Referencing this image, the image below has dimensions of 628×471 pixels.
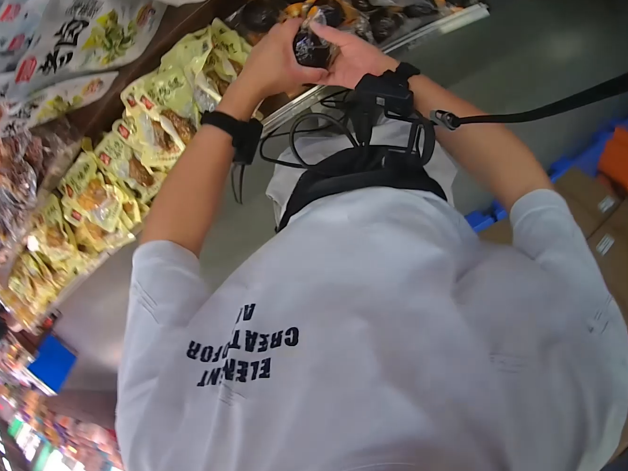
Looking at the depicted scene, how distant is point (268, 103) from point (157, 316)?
0.519 meters

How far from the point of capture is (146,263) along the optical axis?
0.257 m

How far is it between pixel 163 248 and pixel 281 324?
0.152m

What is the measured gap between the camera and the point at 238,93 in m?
0.329

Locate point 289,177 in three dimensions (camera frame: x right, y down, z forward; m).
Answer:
(-0.045, -0.108, 0.530)

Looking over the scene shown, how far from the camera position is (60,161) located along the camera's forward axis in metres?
0.480

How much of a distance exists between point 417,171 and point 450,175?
0.199 meters

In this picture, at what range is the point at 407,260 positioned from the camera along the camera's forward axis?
0.248 meters

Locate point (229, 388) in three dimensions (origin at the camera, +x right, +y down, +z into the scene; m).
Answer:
(-0.055, 0.106, 0.173)

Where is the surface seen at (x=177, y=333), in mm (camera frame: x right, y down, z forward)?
(-115, 86, 219)

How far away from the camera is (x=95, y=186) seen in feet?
1.928

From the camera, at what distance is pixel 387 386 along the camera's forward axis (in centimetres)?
15.6

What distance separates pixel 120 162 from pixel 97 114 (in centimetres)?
15.0

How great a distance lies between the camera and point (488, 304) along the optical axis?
18.5 cm

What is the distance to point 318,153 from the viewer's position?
55.6 centimetres

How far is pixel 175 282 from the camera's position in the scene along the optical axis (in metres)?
0.255
